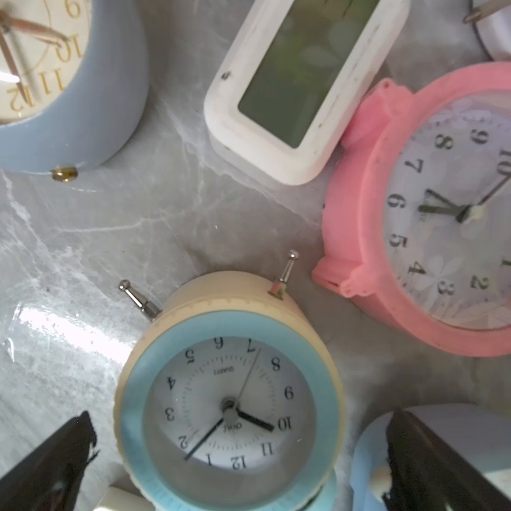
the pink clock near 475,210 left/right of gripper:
right
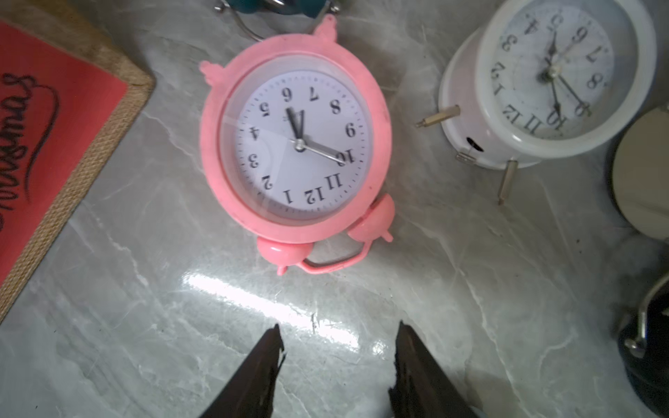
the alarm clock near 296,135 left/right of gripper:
left
